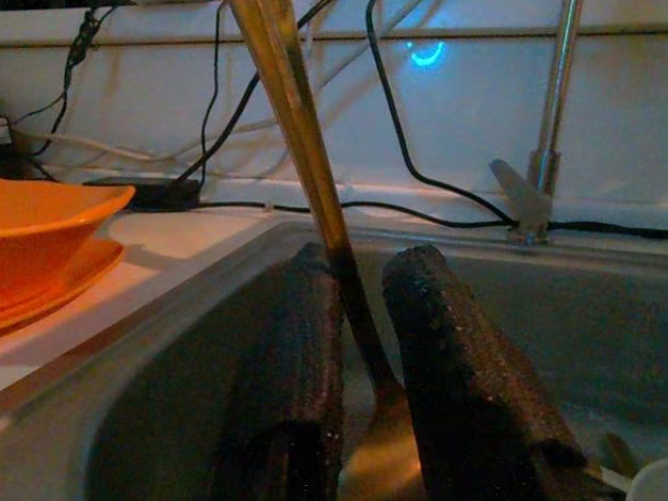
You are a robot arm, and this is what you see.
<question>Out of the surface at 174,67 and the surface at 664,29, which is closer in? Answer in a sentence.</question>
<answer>Of the surface at 174,67 and the surface at 664,29, nearest the camera position is the surface at 664,29.</answer>
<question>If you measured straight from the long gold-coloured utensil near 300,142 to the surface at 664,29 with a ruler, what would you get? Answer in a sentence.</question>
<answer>The long gold-coloured utensil near 300,142 and the surface at 664,29 are 0.461 m apart.</answer>
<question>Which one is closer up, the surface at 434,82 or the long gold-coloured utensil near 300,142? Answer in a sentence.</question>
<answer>Between the surface at 434,82 and the long gold-coloured utensil near 300,142, the one that comes first in depth is the long gold-coloured utensil near 300,142.</answer>
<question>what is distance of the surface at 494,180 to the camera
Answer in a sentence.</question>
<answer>From the viewpoint of this photo, the surface at 494,180 is 0.459 m away.</answer>
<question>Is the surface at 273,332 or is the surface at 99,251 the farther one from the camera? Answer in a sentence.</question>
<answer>Of the surface at 273,332 and the surface at 99,251, the more distant from the viewpoint is the surface at 99,251.</answer>
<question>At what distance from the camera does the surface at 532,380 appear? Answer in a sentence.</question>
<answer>The surface at 532,380 sits 0.062 m from the camera.</answer>
